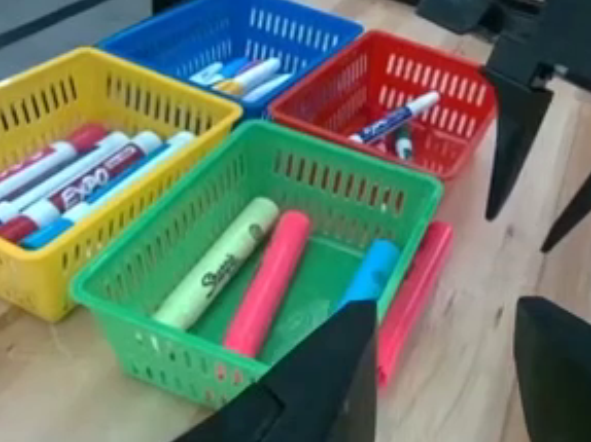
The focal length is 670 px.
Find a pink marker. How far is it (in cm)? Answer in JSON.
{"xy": [248, 332], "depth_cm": 29.9}
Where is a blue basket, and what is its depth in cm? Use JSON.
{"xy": [233, 23], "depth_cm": 51.5}
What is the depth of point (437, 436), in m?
0.293
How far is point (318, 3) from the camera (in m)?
0.662
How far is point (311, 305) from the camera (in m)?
0.340
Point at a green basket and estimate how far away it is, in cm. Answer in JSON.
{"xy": [367, 200], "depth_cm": 35.7}
